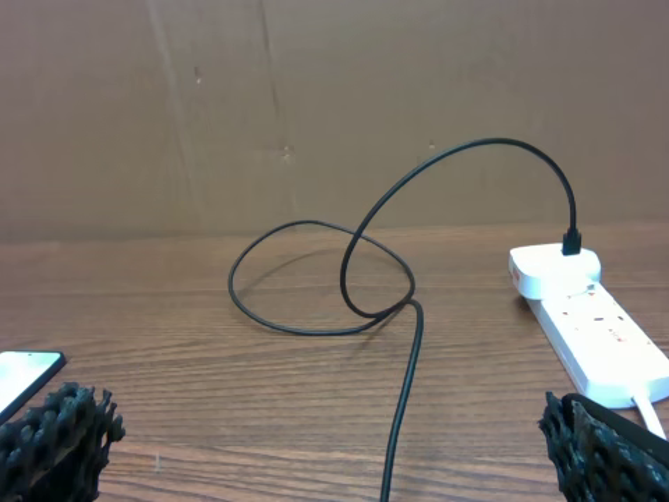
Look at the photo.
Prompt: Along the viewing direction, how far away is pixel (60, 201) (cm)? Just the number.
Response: 70.1

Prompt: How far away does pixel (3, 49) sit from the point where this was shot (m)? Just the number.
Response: 0.608

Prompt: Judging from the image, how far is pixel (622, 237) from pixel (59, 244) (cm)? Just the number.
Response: 79.8

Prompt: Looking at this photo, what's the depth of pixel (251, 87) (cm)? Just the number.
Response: 57.4

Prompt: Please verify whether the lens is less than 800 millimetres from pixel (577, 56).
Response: yes

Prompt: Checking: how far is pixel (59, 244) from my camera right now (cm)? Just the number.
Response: 71.3

